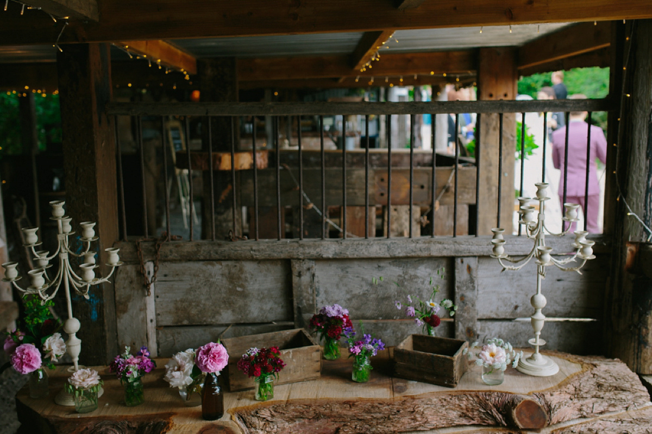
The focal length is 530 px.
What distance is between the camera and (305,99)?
13.1 m

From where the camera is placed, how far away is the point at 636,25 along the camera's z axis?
2.77m

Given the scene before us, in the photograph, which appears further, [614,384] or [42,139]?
[42,139]

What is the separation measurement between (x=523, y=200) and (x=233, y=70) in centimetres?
300

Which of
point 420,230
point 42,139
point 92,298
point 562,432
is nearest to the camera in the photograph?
point 562,432

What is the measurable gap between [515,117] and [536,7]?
7.15ft

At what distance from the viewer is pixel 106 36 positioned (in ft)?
8.83

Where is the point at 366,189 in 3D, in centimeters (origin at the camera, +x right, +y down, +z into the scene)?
(23, -16, 300)

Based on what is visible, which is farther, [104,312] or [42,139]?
[42,139]

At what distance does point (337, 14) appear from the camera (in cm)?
264

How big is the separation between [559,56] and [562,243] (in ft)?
5.75

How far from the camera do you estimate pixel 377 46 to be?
372 cm

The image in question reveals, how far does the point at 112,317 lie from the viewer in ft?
10.0

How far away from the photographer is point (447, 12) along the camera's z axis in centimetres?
262

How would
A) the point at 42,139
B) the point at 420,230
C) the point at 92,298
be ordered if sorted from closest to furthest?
the point at 92,298
the point at 420,230
the point at 42,139

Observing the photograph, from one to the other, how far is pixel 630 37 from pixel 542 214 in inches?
42.3

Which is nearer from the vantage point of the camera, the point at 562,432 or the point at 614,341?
the point at 562,432

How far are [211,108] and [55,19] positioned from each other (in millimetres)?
872

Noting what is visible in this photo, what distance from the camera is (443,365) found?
265 centimetres

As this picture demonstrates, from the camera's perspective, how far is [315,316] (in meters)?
2.87

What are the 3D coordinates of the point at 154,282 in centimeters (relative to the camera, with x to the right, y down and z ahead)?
(-100, 38, 308)

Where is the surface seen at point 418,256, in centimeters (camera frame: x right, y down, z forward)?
(53, 23, 305)

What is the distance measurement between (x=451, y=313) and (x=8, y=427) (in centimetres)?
297
